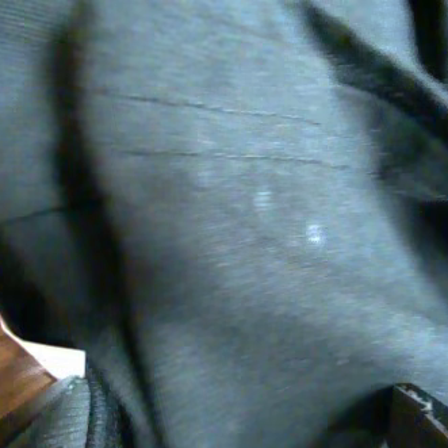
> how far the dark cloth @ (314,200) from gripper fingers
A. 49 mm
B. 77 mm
A
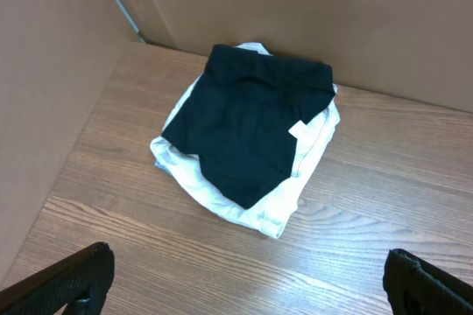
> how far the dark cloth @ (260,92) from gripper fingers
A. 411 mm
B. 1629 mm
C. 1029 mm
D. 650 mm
A
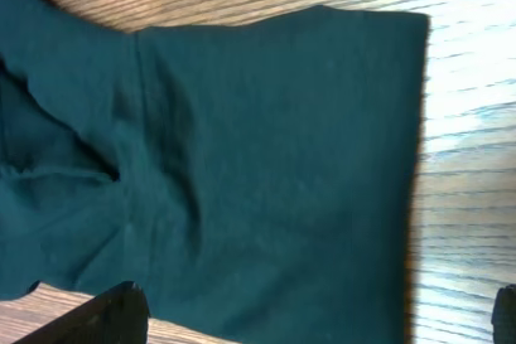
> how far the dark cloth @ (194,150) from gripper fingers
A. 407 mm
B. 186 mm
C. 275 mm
B
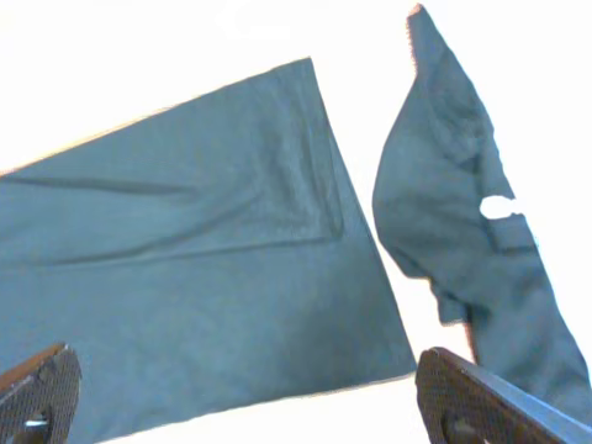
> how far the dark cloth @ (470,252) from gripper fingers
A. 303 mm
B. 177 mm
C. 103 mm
A
